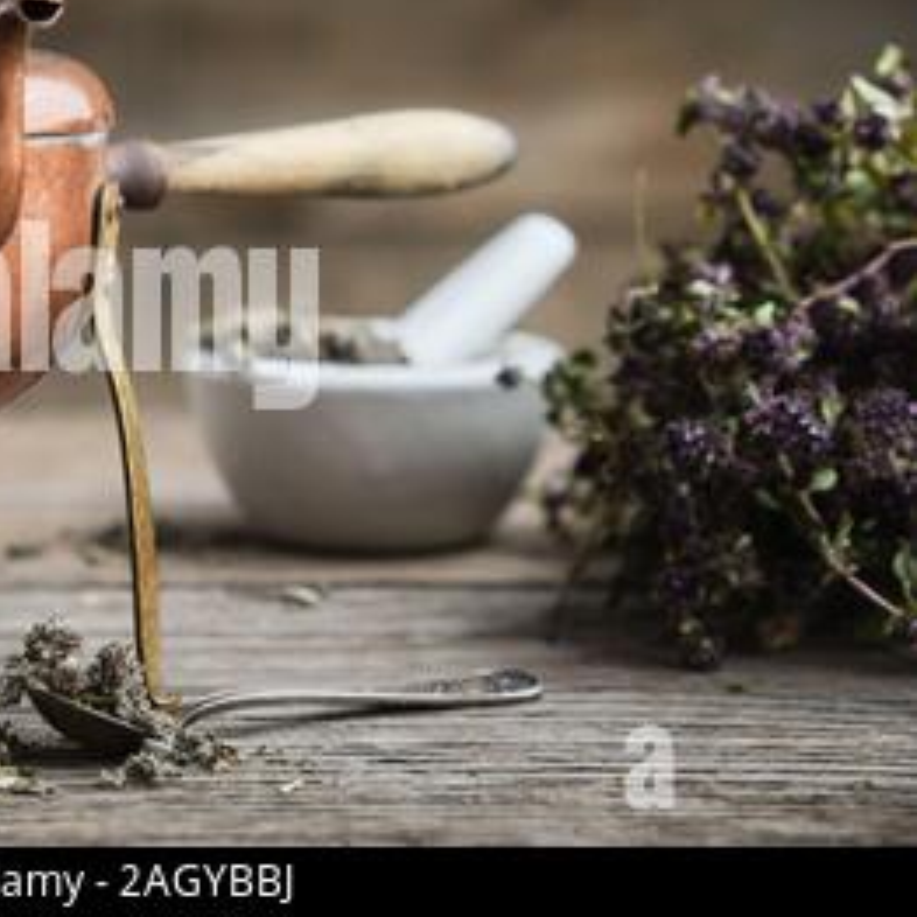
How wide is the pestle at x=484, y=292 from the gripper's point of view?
approximately 2.5 cm

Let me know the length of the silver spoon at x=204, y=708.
approximately 12.3 cm

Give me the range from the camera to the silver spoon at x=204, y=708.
approximately 81.7 cm

